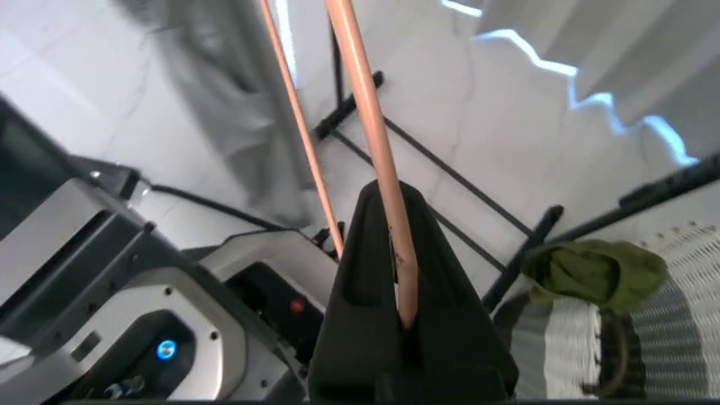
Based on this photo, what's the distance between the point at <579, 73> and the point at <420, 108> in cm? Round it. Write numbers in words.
Fifty-six centimetres.
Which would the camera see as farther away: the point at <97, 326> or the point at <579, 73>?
The point at <579, 73>.
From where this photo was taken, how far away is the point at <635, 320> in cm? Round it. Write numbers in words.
Eighty-seven centimetres.
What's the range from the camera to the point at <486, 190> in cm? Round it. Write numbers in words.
One hundred sixteen centimetres.
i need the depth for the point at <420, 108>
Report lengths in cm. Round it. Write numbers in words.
One hundred twenty-six centimetres.
